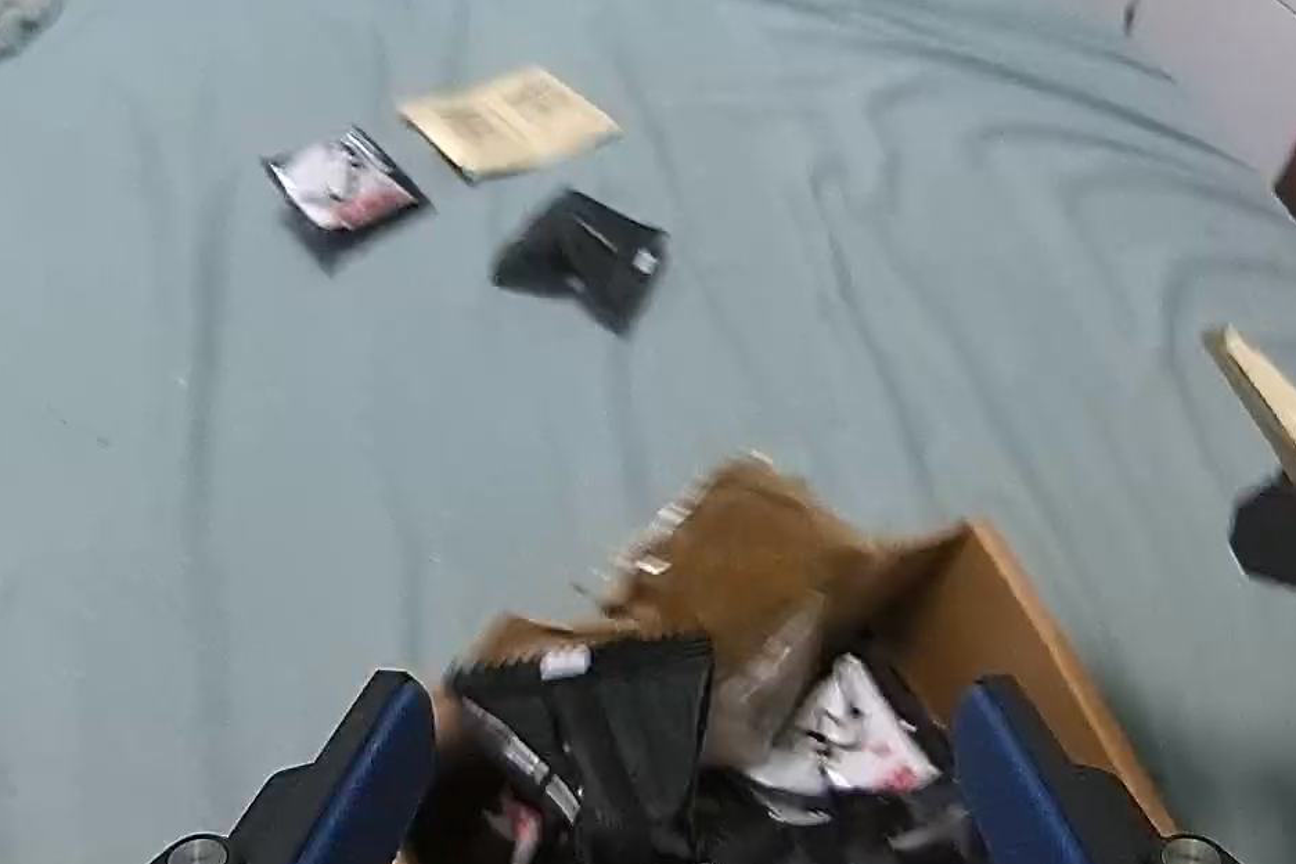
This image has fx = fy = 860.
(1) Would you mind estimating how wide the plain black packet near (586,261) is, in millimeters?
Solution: 44 millimeters.
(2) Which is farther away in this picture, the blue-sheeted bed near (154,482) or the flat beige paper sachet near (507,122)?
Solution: The flat beige paper sachet.
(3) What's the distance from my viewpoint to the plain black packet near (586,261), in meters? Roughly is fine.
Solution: 0.35 meters.
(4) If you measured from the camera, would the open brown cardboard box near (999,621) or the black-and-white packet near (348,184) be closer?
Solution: The open brown cardboard box.
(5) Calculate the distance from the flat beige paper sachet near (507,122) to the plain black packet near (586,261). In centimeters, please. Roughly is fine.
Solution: 13 centimeters.
